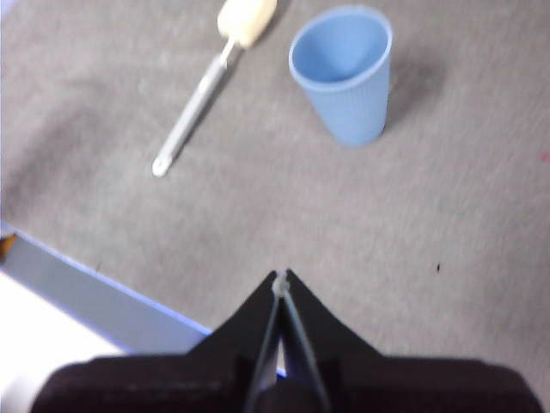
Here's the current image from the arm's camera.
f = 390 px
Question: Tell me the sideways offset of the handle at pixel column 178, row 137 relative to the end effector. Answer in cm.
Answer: left: 12 centimeters

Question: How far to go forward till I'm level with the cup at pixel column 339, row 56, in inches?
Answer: 10 inches

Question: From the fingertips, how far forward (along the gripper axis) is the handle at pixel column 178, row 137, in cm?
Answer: 34 centimeters

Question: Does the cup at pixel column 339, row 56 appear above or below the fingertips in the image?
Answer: above

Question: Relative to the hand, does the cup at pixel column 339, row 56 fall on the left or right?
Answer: right

